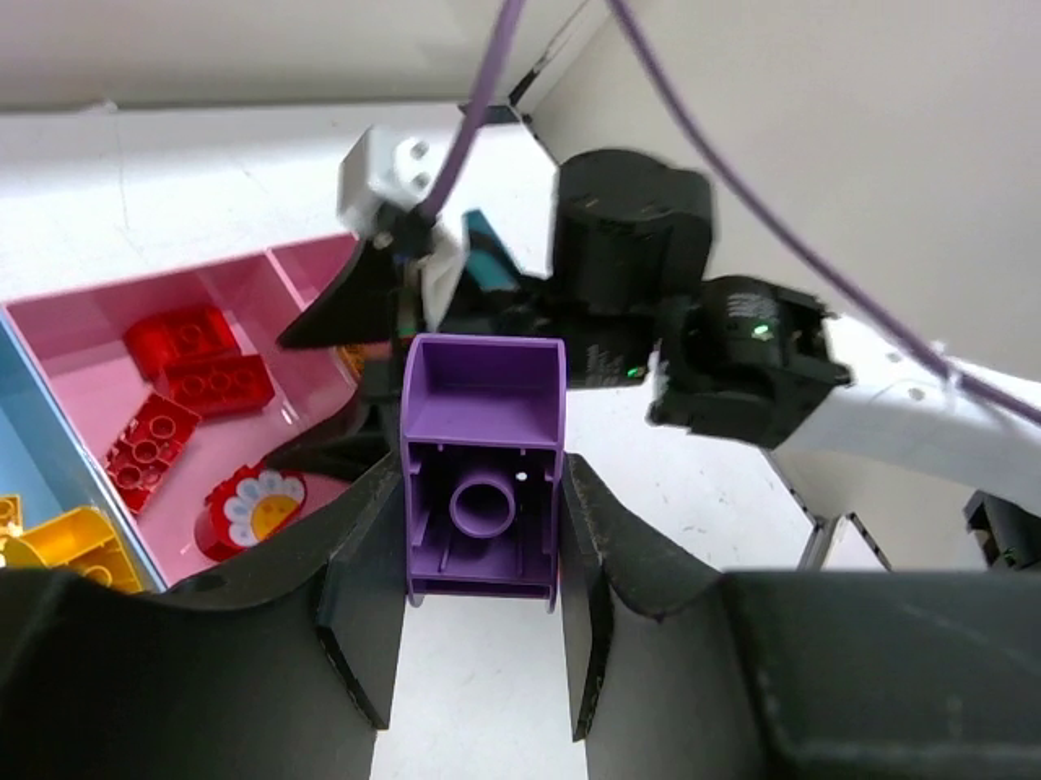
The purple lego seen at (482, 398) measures 31 mm across.
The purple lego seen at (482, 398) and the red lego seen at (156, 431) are 304 mm apart.
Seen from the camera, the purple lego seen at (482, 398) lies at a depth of 137 mm.
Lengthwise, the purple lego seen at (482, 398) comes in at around 54 mm.
